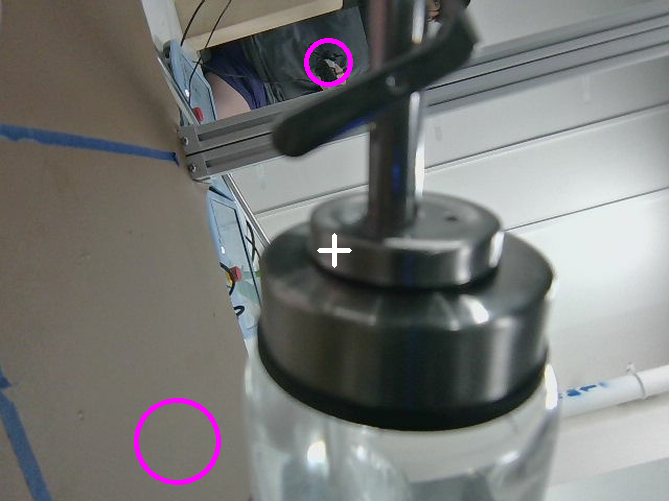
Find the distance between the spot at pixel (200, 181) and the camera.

0.600 m

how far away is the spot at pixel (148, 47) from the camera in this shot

0.567 m

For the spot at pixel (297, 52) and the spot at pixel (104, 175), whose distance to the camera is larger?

the spot at pixel (297, 52)

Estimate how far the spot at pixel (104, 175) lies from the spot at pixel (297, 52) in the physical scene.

1.239 m

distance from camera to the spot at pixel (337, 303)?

0.220 m

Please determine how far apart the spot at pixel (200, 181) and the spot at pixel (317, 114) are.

0.434 m

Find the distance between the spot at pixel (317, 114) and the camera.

0.198 m

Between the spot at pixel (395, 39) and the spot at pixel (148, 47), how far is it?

0.471 m

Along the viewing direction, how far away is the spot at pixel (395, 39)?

0.194 m

